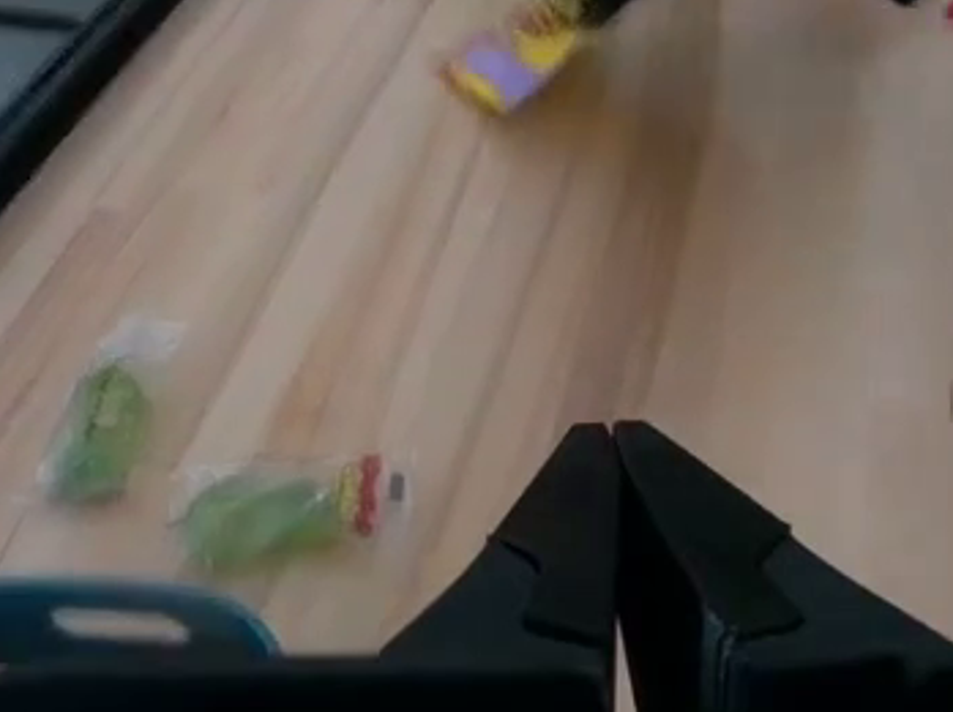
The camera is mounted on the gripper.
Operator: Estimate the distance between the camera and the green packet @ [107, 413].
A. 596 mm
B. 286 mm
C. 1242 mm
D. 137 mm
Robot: B
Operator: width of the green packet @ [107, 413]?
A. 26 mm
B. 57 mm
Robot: A
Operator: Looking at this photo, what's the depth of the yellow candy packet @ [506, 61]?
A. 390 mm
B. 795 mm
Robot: A
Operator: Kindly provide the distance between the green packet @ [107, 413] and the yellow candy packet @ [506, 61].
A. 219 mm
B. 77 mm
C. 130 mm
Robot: A
